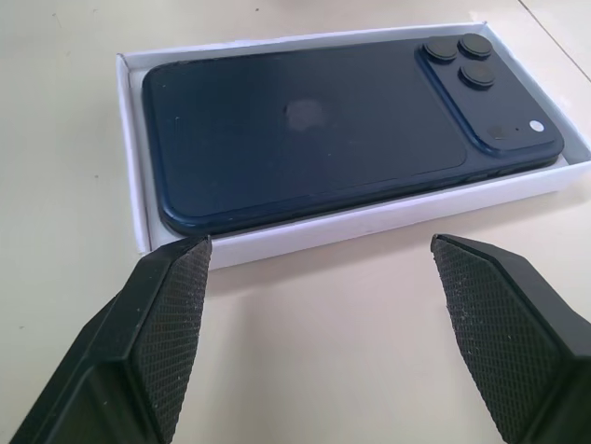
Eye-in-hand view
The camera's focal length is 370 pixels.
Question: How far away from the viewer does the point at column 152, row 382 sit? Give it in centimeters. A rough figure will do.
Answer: 6 centimeters

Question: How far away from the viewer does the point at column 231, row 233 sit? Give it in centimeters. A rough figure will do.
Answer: 13 centimeters

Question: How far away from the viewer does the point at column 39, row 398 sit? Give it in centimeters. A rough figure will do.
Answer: 5 centimeters

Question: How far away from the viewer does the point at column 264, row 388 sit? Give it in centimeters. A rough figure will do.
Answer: 12 centimeters

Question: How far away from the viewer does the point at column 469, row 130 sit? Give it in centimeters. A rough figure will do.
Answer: 17 centimeters

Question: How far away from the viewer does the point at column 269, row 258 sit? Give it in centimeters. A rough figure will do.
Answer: 15 centimeters

